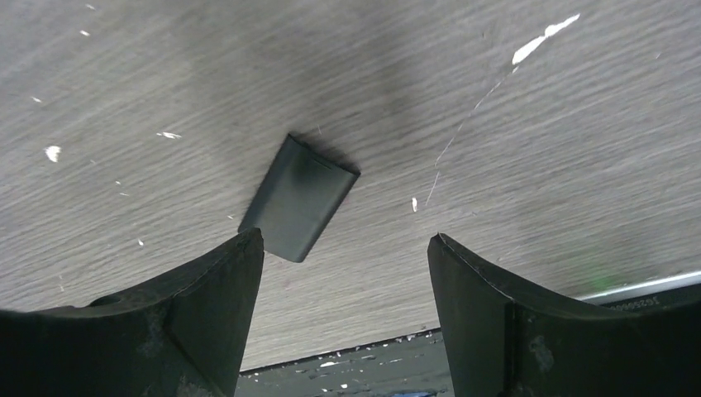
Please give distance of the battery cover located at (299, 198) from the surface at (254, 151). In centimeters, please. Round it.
~3 cm
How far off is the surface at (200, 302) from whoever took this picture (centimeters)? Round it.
~9 cm
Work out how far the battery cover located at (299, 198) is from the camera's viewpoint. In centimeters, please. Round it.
~18 cm
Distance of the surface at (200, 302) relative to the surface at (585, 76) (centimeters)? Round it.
~17 cm
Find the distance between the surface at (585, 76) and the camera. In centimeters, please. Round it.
~15 cm
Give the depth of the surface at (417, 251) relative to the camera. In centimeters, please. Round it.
~20 cm
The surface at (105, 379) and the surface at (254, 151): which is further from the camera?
The surface at (254, 151)
